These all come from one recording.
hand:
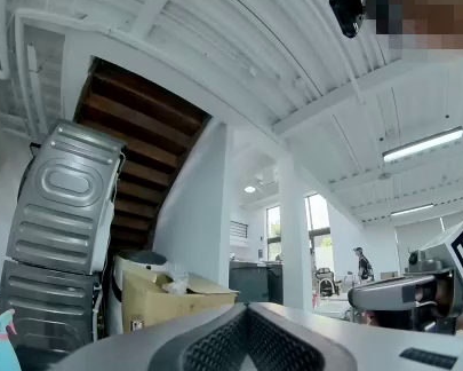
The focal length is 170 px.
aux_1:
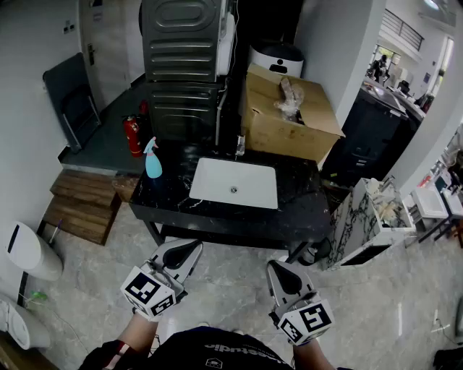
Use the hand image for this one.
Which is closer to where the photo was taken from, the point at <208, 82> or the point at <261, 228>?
point at <208, 82>
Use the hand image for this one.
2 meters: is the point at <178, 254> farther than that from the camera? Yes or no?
No.
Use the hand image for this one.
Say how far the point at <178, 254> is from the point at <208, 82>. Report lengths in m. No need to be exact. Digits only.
1.7
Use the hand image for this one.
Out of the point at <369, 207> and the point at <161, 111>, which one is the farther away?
point at <369, 207>
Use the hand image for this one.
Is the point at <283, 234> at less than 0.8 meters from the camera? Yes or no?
No.
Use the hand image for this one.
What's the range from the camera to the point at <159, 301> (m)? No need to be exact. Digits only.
0.6
